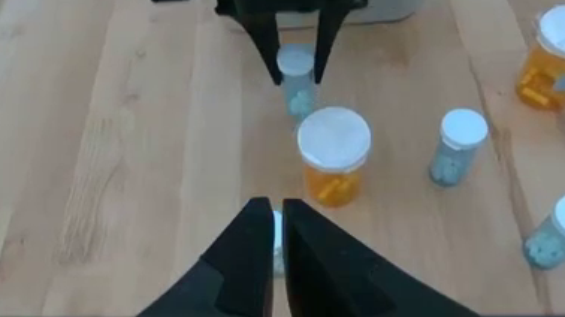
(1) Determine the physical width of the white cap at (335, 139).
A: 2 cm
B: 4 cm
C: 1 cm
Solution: B
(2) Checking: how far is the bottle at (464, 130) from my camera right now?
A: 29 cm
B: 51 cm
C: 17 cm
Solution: A
